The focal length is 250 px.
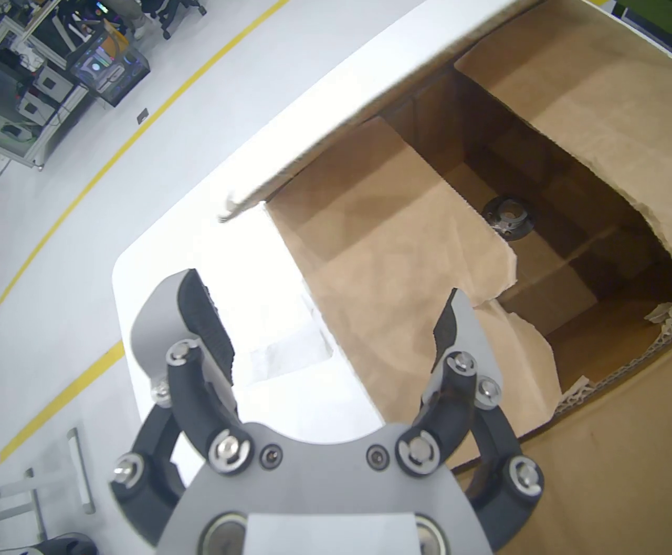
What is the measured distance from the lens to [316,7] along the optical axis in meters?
1.423

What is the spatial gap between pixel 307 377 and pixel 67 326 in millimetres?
2124

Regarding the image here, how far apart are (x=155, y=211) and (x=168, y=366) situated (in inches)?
70.27

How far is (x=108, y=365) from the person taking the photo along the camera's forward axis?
4.436 ft

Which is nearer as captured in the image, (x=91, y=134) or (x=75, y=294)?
(x=75, y=294)

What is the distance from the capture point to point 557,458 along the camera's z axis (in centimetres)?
11.3

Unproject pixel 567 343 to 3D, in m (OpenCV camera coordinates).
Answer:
(0.206, 0.055, 0.203)

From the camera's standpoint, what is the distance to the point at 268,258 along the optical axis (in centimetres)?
40.4

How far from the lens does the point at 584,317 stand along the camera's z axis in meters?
0.236

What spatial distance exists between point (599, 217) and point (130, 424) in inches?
71.14

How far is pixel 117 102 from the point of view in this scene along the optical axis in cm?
198.4

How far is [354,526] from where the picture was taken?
0.046 metres

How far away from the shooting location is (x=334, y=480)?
5.3cm

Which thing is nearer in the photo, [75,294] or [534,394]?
[534,394]

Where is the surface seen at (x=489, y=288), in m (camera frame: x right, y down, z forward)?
(0.095, 0.005, 0.145)

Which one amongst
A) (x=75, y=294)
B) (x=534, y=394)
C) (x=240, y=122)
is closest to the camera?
(x=534, y=394)

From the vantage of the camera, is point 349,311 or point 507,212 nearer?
point 349,311

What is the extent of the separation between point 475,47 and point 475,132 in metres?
0.113

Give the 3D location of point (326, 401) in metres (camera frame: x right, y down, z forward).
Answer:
(-0.001, 0.159, 0.327)

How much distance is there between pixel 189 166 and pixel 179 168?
77 millimetres

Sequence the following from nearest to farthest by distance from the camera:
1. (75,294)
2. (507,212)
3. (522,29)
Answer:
(522,29)
(507,212)
(75,294)

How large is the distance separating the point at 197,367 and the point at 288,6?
232.7cm

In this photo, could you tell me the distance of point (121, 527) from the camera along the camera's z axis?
110.3 centimetres
